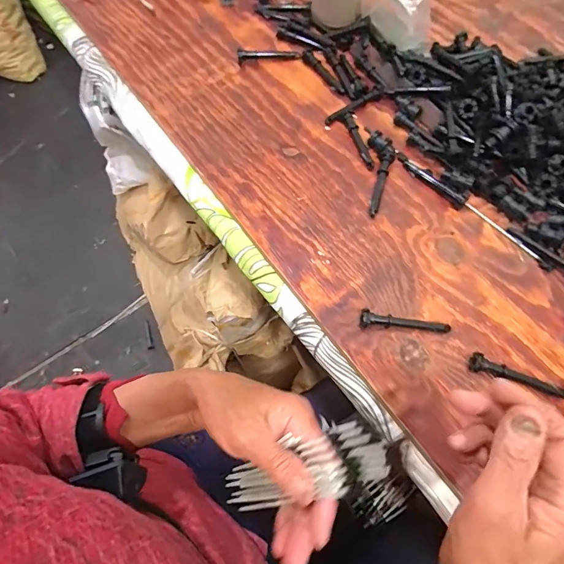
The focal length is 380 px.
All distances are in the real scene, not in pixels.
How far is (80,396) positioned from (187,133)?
364 millimetres

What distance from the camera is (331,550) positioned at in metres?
0.62

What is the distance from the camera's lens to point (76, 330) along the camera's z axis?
115.6cm

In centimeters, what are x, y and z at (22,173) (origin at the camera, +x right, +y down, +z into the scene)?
(-95.2, -39.7, 138.5)

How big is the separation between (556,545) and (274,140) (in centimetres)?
48.8

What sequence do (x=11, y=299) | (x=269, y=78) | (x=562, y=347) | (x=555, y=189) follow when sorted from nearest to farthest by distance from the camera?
(x=562, y=347), (x=555, y=189), (x=269, y=78), (x=11, y=299)

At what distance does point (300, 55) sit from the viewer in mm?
580

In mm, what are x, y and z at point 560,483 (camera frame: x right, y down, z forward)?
(157, 114, 214)

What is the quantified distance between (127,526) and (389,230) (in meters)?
0.39

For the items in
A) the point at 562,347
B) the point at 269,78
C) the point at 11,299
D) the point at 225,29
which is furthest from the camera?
the point at 11,299

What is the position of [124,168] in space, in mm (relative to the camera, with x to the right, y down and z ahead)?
(-384, -276, 922)

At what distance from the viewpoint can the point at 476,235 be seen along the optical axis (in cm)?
45.8

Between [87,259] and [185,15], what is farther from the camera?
[87,259]

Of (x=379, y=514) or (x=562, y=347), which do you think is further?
(x=379, y=514)

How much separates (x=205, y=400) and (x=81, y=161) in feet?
4.94

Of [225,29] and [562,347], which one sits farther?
[225,29]

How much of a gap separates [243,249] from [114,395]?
0.22 metres

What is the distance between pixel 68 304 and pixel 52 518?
1.14 m

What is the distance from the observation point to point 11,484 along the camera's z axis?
0.651 feet

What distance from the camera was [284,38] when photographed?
0.60 metres

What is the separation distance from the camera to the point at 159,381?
32.6cm

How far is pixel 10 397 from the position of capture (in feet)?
1.05

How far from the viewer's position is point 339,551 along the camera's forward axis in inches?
24.30
